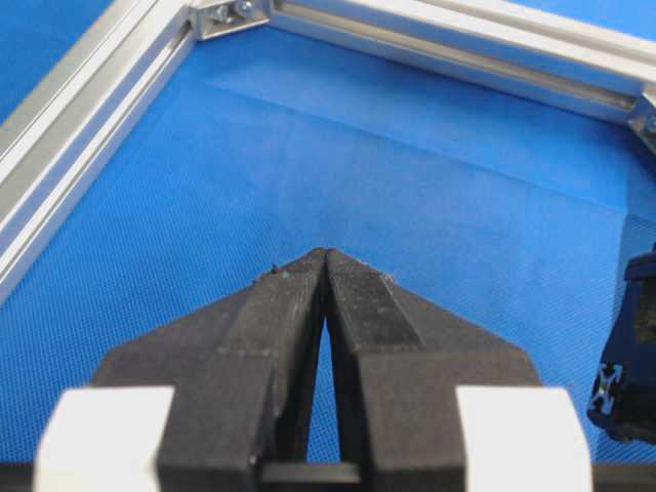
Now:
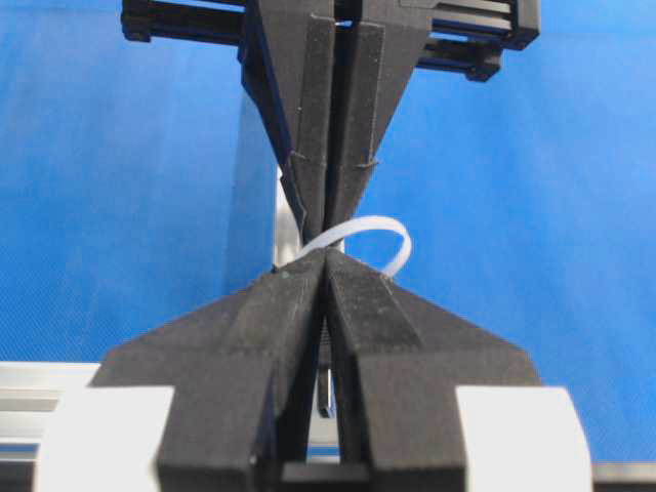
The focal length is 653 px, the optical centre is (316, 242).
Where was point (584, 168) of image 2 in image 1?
out of view
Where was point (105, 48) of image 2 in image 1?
[415, 194]
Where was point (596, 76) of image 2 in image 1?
out of view
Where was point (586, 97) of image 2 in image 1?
out of view
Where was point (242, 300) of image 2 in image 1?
on the gripper
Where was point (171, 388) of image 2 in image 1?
on the gripper
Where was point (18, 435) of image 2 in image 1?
out of view
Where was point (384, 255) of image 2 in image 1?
out of view
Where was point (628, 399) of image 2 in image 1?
out of view
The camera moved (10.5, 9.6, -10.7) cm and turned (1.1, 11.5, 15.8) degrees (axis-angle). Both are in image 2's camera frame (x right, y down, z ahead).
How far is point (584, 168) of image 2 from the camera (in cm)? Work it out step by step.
Same point in image 1: out of view, so can't triangulate
Depth by eye ≈ 34.7 cm
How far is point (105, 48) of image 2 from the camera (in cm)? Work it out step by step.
Same point in image 1: (415, 194)
Lens distortion: small
With the camera's turn undone = (415, 194) rotated by (-1.1, -11.5, -15.8) degrees = (270, 200)
Disparity in x = 270 − 105 = 165 px
Pixels from centre = 270 − 316 = -46 px
Depth = (focal length × move right − pixels from centre × move ahead) / disparity = (653 × 10.5 − (-46) × (-10.7)) / 165 = (6856.5 − 492.2) / 165 = 6364.3 / 165 = 38.6 cm
